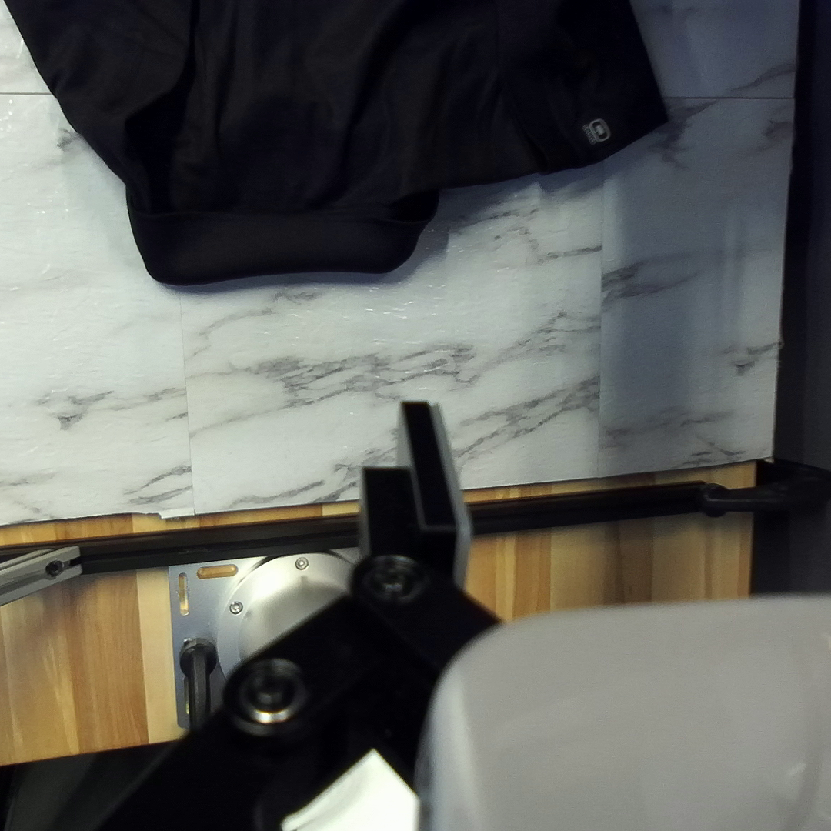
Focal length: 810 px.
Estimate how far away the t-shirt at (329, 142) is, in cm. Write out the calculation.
Real span ≈ 36.1 cm
Endpoints: (88, 142), (630, 142)
Span in pixels = 630 - 88 = 542 px
Depth = focal length · real span / span in pixels = 810 · 36.1 / 542 = 54.0 cm
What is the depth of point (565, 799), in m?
0.063
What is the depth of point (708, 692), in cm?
6.9
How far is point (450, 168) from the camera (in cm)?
53.6
